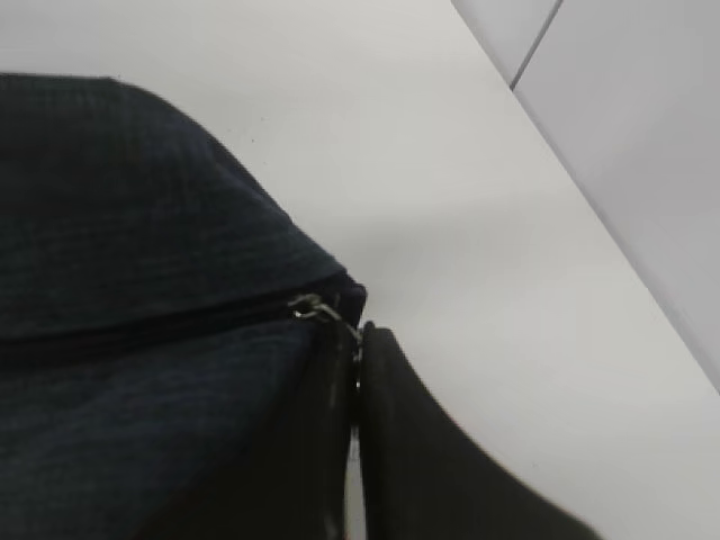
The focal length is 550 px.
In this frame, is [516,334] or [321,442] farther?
[516,334]

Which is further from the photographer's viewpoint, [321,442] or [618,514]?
[618,514]

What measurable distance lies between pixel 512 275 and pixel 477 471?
0.982 ft

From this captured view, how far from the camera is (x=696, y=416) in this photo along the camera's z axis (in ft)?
1.06

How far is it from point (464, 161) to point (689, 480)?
24.0 centimetres

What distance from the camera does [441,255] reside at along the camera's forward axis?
35.6 cm

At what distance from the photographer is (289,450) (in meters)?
0.07

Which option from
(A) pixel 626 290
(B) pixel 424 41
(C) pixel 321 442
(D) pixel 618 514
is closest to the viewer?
(C) pixel 321 442

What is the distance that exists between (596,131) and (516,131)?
0.07 meters

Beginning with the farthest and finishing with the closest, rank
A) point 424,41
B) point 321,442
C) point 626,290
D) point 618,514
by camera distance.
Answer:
1. point 424,41
2. point 626,290
3. point 618,514
4. point 321,442

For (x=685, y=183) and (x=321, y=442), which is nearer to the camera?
(x=321, y=442)

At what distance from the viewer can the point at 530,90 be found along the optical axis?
0.44 metres

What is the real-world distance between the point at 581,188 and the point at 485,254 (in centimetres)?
10.5

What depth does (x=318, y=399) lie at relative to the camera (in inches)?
3.43

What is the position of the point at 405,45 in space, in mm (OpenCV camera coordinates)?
(36, -173, 471)

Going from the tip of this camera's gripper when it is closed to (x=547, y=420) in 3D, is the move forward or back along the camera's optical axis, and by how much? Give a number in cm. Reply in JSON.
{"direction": "forward", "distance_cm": 18.5}

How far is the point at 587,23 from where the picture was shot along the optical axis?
0.38 meters

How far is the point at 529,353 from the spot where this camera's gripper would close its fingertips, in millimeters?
231

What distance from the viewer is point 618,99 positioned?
0.36m

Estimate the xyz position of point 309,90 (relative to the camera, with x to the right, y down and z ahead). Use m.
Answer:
(-0.040, -0.121, 0.419)

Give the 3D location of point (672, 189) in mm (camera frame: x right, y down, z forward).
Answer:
(188, -37, 339)

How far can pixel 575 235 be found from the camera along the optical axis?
384mm

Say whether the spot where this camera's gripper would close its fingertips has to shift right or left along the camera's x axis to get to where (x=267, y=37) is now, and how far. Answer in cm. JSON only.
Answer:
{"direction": "left", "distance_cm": 7.5}

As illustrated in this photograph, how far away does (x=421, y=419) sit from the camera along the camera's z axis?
0.271 ft

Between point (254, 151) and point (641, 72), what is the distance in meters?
0.25

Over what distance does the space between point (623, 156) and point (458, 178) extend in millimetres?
108

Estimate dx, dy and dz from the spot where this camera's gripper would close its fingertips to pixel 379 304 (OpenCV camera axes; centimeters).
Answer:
(1.1, 0.7, 20.7)
